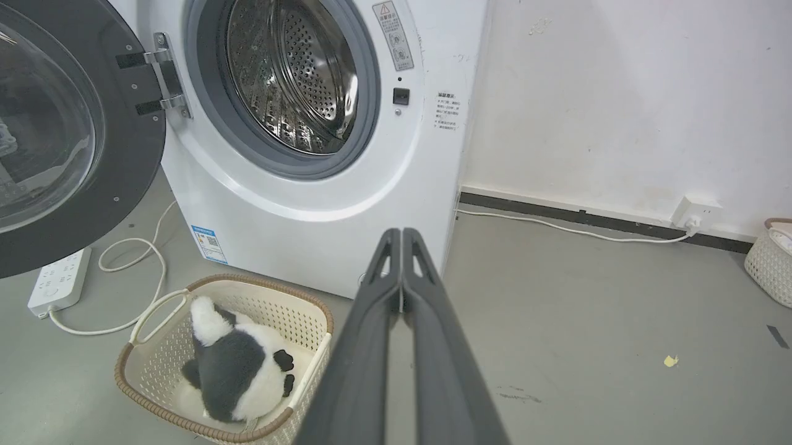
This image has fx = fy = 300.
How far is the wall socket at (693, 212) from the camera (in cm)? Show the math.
True span ≈ 12.2 cm
Edges: (675, 209), (720, 217)
Span in pixels = √((720 − 675)² + (217 − 209)²) = 46 px
Distance from the camera = focal length × true span ÷ span in pixels = 300 × 12.2 ÷ 46 = 79.6 cm
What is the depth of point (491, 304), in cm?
73.9
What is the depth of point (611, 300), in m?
0.755
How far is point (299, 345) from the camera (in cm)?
60.1
